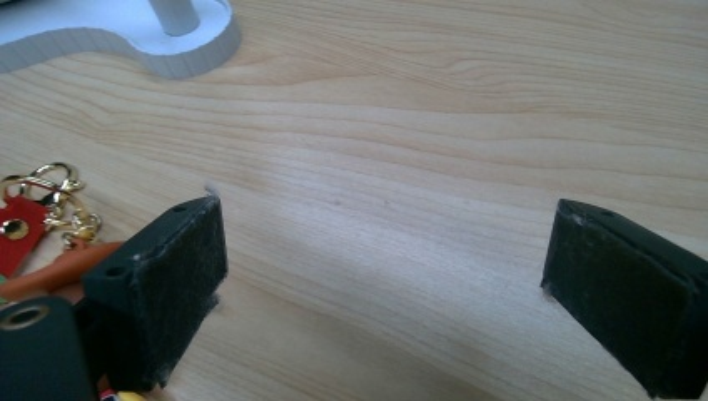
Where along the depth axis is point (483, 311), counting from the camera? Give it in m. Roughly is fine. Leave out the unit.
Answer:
0.13
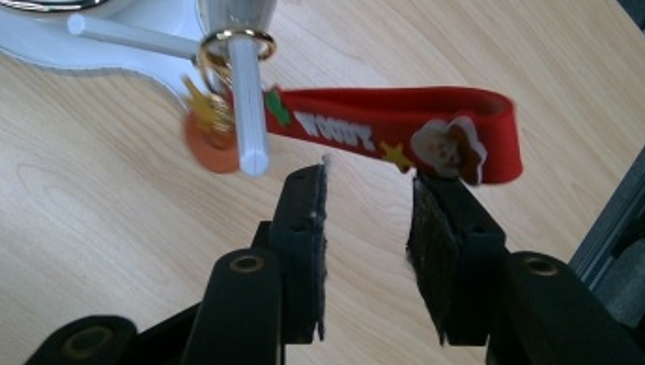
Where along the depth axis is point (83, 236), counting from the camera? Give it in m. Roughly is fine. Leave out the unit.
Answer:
0.28
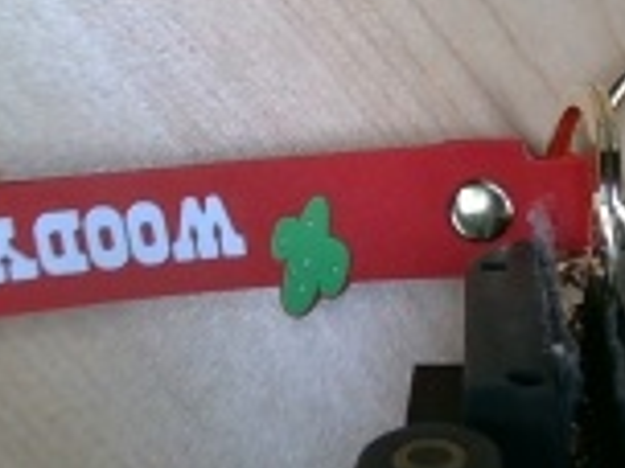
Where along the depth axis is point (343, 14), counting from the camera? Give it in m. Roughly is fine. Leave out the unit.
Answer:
0.11
